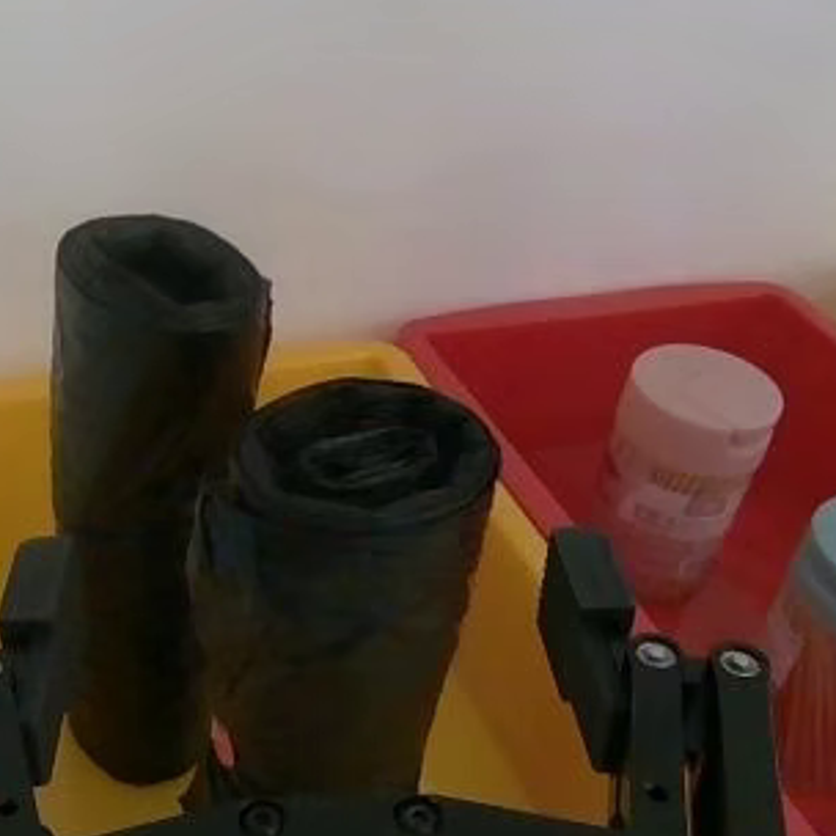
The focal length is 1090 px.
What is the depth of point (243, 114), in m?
0.355
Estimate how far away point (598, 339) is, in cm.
44.9
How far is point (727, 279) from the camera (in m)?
0.473
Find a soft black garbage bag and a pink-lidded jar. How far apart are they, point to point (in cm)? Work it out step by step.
Soft black garbage bag: at (163, 309), depth ≈ 23.5 cm
Pink-lidded jar: at (697, 419), depth ≈ 36.5 cm
Difference in the image plane ≈ 16.7 cm
Depth difference = 36.5 − 23.5 = 13.0 cm
Distance = √(difference in the image plane² + depth difference²) = √(16.7² + 13.0²) = 21.2 cm
